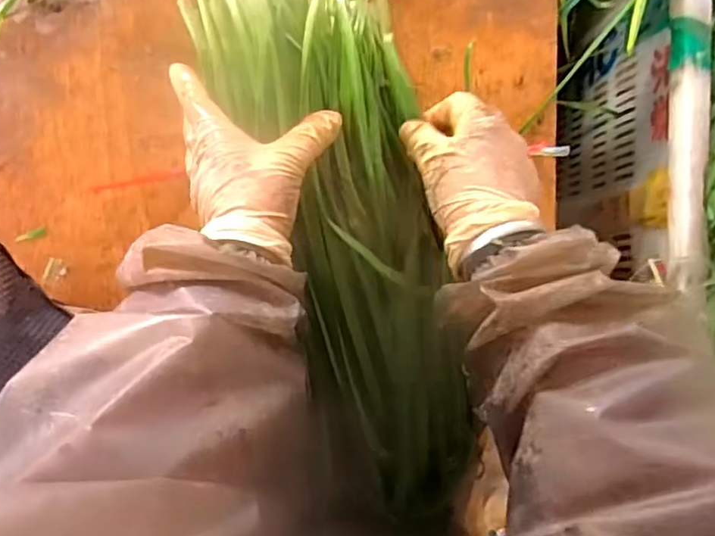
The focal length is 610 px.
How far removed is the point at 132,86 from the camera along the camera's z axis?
478 mm

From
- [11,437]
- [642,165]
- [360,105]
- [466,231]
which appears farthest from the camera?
[642,165]

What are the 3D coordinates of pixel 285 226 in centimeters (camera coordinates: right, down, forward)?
(-4.4, -2.5, 36.9)

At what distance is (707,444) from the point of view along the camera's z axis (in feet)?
0.960

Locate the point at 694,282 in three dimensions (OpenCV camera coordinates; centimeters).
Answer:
(27.4, 1.2, 51.0)

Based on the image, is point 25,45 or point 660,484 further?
point 25,45

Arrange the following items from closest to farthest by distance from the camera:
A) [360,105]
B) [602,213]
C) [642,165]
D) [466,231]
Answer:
[466,231]
[360,105]
[642,165]
[602,213]

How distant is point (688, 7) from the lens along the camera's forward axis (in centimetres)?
51.7

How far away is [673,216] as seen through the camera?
0.521m

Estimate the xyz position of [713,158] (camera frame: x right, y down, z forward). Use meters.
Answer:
(0.287, -0.088, 0.509)

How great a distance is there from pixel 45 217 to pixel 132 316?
7.82 inches

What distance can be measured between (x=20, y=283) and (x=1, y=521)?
16.4 centimetres

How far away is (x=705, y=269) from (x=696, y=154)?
9.4 cm

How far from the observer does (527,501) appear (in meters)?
0.324

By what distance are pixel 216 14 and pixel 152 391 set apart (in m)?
0.262

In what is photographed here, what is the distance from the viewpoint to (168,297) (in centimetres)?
32.4

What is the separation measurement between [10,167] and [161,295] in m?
0.229

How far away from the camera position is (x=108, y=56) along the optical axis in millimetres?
475

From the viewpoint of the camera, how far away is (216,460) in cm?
29.9

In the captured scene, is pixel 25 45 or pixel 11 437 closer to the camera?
pixel 11 437

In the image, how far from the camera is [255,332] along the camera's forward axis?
1.064ft

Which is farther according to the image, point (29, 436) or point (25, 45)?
point (25, 45)
